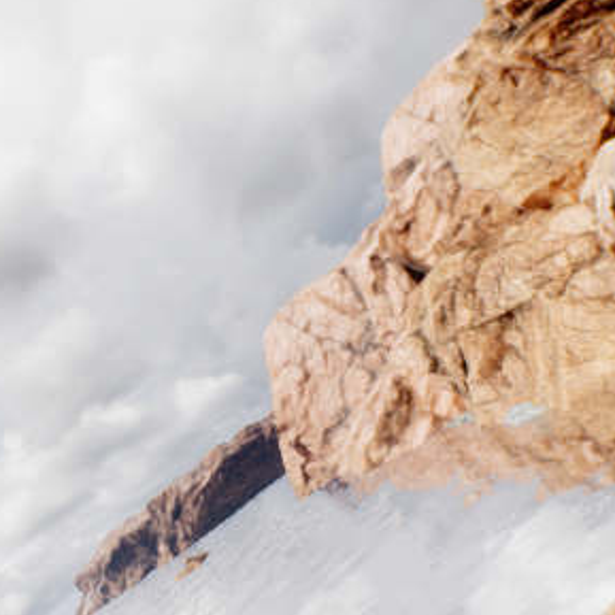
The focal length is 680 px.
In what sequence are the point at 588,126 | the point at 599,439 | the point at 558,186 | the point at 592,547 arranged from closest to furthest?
the point at 592,547 → the point at 599,439 → the point at 588,126 → the point at 558,186

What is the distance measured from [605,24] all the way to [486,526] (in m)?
34.7

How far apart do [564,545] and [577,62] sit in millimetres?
36882

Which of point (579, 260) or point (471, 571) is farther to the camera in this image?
point (579, 260)

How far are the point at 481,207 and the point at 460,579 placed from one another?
4853 cm

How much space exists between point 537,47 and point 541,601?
4103cm

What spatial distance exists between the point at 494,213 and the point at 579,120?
18590 mm

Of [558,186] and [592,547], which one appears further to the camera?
[558,186]

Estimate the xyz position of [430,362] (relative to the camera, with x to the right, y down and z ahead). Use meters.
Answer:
(12.23, 6.32, 75.78)

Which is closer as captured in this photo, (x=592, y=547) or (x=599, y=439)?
(x=592, y=547)

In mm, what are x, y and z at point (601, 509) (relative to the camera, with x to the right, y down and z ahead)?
(13956, 10201, 36108)

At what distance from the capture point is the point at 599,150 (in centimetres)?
6052

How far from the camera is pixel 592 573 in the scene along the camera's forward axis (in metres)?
30.7

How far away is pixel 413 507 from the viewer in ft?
194

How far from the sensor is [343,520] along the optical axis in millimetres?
72831

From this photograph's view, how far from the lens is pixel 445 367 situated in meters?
75.3

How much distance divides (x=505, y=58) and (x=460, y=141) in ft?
39.9

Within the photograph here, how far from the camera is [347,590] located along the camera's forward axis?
1960 inches

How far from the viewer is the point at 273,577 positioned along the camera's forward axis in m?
69.7

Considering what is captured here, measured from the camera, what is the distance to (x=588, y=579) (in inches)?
1198

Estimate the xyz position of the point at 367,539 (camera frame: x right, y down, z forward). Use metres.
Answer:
(4.76, 20.37, 59.44)

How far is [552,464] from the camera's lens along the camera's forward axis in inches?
1845

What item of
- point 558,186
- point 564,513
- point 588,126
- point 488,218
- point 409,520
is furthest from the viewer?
point 488,218
